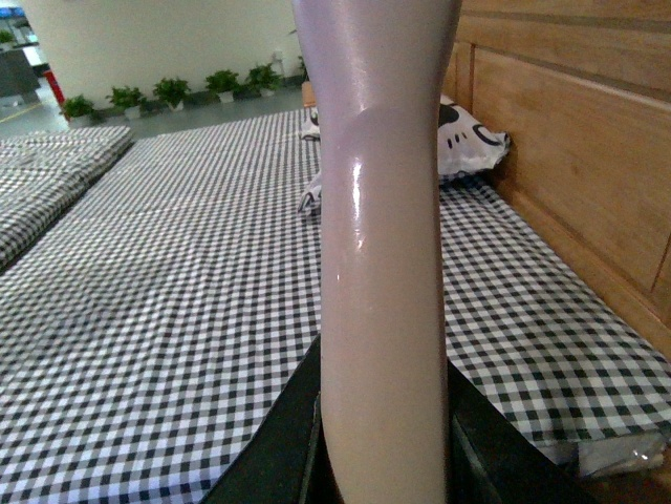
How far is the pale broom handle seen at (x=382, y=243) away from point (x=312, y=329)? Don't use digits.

fifty-two centimetres

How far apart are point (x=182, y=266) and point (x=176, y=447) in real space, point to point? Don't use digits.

seventy-six centimetres

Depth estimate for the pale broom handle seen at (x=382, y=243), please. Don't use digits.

eight centimetres

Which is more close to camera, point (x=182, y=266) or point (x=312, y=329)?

point (x=312, y=329)

